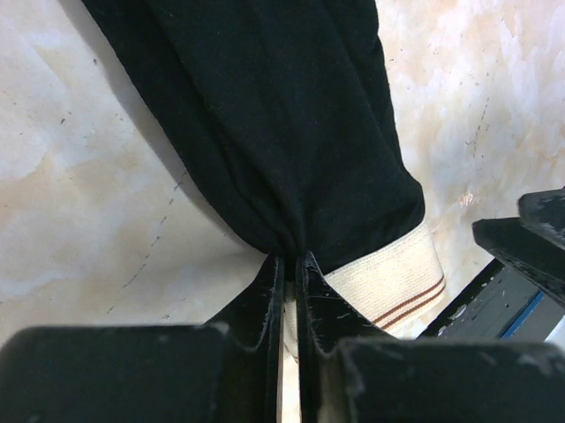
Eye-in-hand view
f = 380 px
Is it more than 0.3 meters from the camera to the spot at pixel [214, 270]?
no
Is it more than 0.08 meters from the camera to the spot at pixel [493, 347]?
no
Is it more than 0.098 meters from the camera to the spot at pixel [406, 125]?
yes
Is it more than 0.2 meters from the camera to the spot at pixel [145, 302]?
no
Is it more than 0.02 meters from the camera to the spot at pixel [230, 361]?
yes
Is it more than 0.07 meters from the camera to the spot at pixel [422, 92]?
yes
